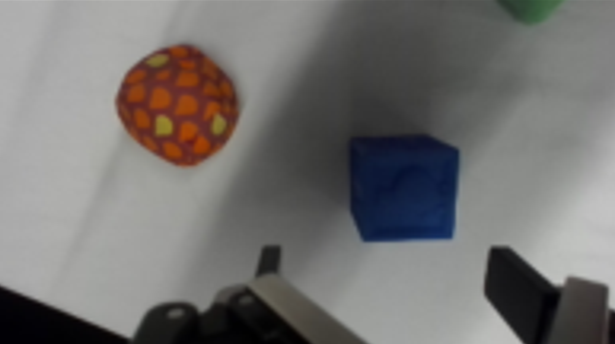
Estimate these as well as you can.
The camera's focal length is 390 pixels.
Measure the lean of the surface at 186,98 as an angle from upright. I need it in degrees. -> 72
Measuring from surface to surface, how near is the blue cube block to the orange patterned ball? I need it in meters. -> 0.072
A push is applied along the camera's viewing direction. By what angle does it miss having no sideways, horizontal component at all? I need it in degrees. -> 14
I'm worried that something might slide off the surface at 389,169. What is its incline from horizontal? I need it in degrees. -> 4
